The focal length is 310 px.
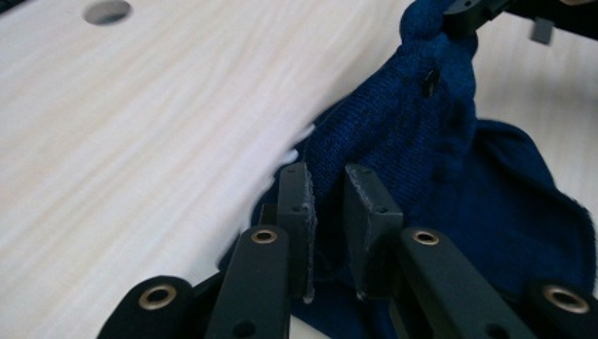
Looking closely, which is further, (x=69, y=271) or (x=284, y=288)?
(x=69, y=271)

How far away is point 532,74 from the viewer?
311mm

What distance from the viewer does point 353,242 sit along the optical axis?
87 millimetres

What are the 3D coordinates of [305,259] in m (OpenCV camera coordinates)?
(0.002, 0.023, 0.078)

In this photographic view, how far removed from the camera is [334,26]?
337 millimetres

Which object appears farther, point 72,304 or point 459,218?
point 459,218

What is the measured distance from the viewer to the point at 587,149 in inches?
10.49

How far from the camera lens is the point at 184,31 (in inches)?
12.69

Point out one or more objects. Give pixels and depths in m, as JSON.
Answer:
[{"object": "garment", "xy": [423, 141], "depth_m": 0.125}]

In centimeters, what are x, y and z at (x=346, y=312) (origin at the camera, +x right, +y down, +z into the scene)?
(2.8, 8.6, 18.4)

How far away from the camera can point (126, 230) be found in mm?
211

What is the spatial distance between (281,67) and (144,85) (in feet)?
0.421

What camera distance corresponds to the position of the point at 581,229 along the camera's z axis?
0.211 meters

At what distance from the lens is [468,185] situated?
0.239 meters

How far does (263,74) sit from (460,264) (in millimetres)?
267

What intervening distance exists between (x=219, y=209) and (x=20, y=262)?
0.427ft

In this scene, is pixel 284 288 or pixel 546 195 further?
pixel 546 195
